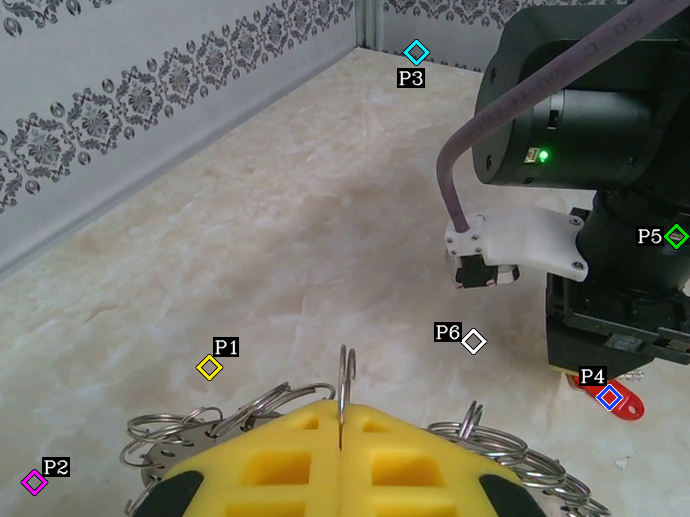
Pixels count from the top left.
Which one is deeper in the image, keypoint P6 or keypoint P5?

keypoint P6

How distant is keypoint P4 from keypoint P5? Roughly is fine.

15 centimetres

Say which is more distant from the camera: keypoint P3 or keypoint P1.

keypoint P3

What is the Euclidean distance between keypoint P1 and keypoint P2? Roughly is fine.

13 centimetres

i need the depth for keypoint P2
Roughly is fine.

28 centimetres

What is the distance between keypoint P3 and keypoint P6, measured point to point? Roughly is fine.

62 centimetres

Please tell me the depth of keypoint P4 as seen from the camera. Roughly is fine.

30 centimetres

